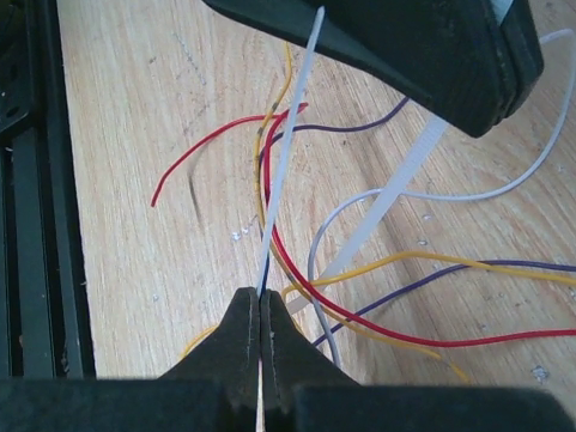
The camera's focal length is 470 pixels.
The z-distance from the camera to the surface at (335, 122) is 0.23 m.
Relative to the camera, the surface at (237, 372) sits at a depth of 0.08 m.
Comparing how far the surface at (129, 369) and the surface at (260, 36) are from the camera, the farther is the surface at (260, 36).
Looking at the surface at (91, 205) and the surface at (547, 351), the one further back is the surface at (91, 205).
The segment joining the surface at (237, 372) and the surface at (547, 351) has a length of 0.13 m.
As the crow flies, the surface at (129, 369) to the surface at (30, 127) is 0.18 m.
